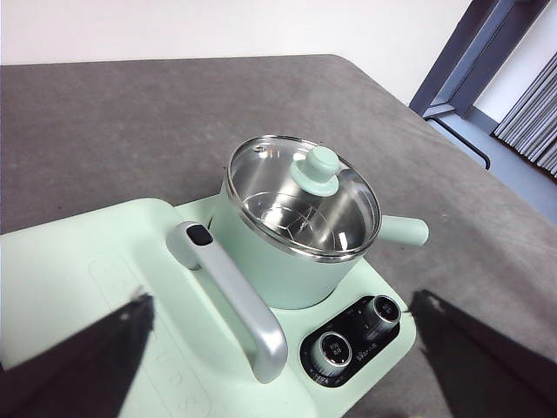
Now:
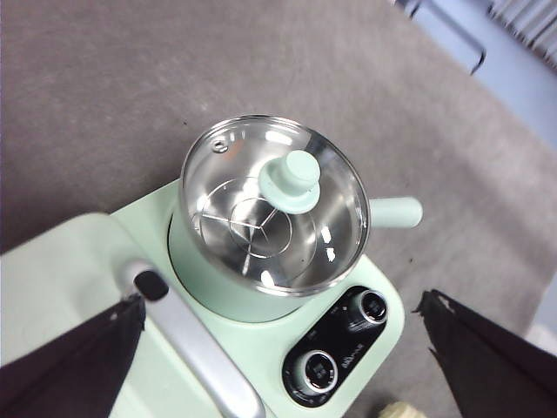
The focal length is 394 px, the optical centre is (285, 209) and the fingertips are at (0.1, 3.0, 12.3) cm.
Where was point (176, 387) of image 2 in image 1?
[208, 326]
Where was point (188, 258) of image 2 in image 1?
[228, 231]
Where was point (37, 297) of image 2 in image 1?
[104, 243]
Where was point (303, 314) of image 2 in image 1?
[322, 309]
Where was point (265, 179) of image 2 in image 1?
[295, 170]
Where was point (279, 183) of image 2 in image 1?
[306, 170]
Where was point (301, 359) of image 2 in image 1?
[318, 339]
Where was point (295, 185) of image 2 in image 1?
[319, 171]
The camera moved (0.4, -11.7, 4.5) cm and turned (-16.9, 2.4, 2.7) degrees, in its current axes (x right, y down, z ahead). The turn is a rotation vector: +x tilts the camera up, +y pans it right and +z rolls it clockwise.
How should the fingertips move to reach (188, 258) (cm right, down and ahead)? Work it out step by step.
In image 1: (228, 231)
Lens distortion: small
Corrected for the turn = (228, 231) rotated by (16.9, -2.4, -2.7) degrees = (207, 116)
Parallax in y = 116 - 258 = -142 px
Pixels from centre = 116 - 209 = -93 px
Depth = (focal length * move down - pixels from centre * move ahead) / parallax = (394 * (-11.7) - (-93) * 4.5) / (-142) = (-4609.8 - (-418.5)) / (-142) = -4191.3 / (-142) = 29.5 cm
Right of the camera = (x - centre x) * depth / focal length = (188 - 285) * 29.5 / 394 = -7.3 cm
Down from the camera = (y - centre y) * depth / focal length = (258 - 209) * 29.5 / 394 = 3.7 cm
From the fingertips = (right, down, depth) - fingertips = (-7.3, 3.7, 29.5) - (0.1, 3.0, 12.3) = (-7.4, 0.7, 17.2) cm
Between the fingers? no
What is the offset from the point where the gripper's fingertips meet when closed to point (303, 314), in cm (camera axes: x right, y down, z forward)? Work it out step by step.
In image 1: (322, 309)
Lens distortion: small
Corrected for the turn = (322, 309) rotated by (16.9, -2.4, -2.7) degrees = (306, 189)
Parallax in y = 189 - 314 = -125 px
Pixels from centre = 189 - 209 = -20 px
Depth = (focal length * move down - pixels from centre * move ahead) / parallax = (394 * (-11.7) - (-20) * 4.5) / (-125) = (-4609.8 - (-90)) / (-125) = -4519.8 / (-125) = 36.2 cm
Right of the camera = (x - centre x) * depth / focal length = (303 - 285) * 36.2 / 394 = 1.7 cm
Down from the camera = (y - centre y) * depth / focal length = (314 - 209) * 36.2 / 394 = 9.6 cm
From the fingertips = (right, down, depth) - fingertips = (1.7, 9.6, 36.2) - (0.1, 3.0, 12.3) = (1.6, 6.6, 23.9) cm
Between the fingers? no
